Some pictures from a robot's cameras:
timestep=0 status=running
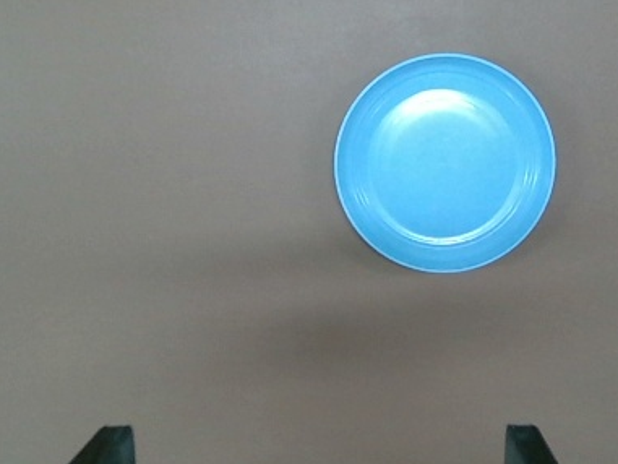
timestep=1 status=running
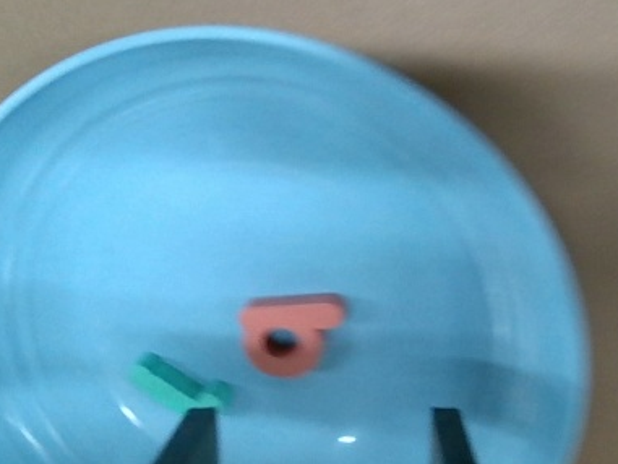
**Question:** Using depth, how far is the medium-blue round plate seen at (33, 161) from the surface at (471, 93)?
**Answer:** Around 127 millimeters

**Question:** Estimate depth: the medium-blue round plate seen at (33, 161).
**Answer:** Around 187 millimeters

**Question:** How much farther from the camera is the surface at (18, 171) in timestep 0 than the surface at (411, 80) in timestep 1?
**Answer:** 444 millimeters

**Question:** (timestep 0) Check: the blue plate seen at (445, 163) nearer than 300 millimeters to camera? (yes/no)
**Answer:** No

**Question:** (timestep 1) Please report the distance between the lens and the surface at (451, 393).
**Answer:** Around 191 millimeters

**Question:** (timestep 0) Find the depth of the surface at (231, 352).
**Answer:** Around 628 millimeters

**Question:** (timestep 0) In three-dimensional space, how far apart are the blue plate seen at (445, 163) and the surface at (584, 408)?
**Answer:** Around 279 millimeters

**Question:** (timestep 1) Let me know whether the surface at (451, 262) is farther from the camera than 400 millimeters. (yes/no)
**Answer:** No

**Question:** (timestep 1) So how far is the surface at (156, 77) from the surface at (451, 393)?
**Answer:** Around 126 millimeters

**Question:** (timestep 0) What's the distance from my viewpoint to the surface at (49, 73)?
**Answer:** Around 599 millimeters

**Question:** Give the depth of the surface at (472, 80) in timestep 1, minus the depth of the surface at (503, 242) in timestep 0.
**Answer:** -390 millimeters

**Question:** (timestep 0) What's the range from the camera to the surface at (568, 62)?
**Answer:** Around 548 millimeters

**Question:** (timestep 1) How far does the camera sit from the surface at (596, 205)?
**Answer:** Around 175 millimeters

